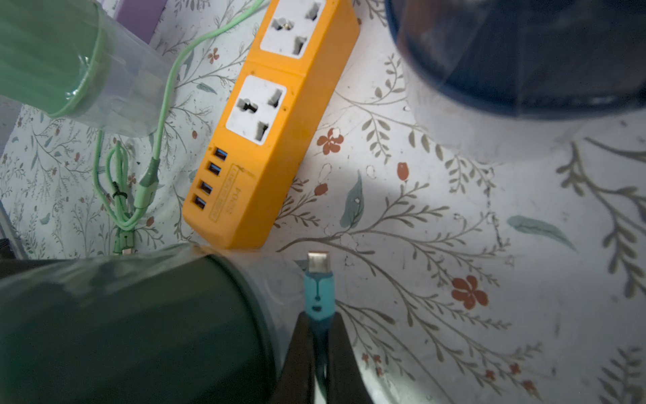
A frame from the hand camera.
Input: How far into the scene is the spot at <274, 384>, counting from the camera? I need it in inches.
Output: 3.4 inches, roughly.
Input: Checking: how far is the spot at <190, 179> from my camera right now? I need it in inches.
Output: 7.6 inches from the camera.
Input: Hey, which is nearer the camera, the spot at <158, 50> or the spot at <508, 210>?
Output: the spot at <508, 210>
Input: I'm checking: the spot at <101, 166> further than 20 inches from the camera?
Output: No.
Input: What distance is the spot at <222, 124> from the camera at? I need it in inches.
Output: Approximately 5.6 inches.
Input: what is distance between the spot at <190, 179> and the spot at <73, 208>
I need it in inches.
Output: roughly 7.8 inches
Input: what's the real distance the spot at <222, 124> to the spot at <508, 210>
I need it in inches.
Output: I'd say 6.3 inches.
Input: Estimate, in the real 3D scene, the distance from the spot at <158, 50> to the spot at <101, 166>. I need it in inches.
Output: Somewhere around 5.4 inches.
